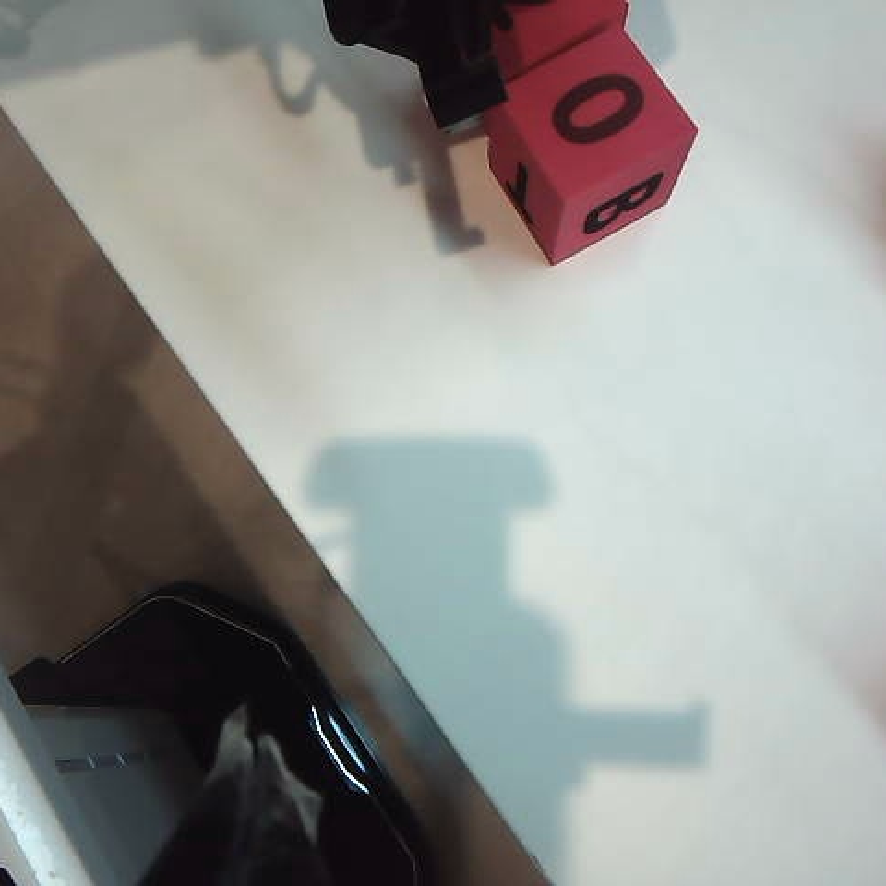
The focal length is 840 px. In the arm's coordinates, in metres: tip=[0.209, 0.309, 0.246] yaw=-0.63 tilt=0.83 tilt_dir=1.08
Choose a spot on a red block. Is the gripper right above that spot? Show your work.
Red block: at (589, 133)
Where the gripper would land: (401, 705)
Offset right in the image ≈ 0.069 m
Offset up in the image ≈ 0.190 m
Image right, in the arm's axes = (cos(yaw), sin(yaw)) = (cos(-0.63), sin(-0.63)) = (0.808, -0.589)
Image up, in the arm's axes = (-sin(yaw), cos(yaw)) = (0.589, 0.808)
Move = offset right × image right + offset up × image up = 0.069 × (0.808, -0.589) + 0.190 × (0.589, 0.808) = (0.168, 0.113) m
Goal = tip + move = (0.209, 0.309) + (0.168, 0.113) = (0.377, 0.422) m
Length of the move = √(0.168² + 0.113²) = 0.202 m
Lined up (within 0.02 m)? 0.202 ≥ 0.02, so no
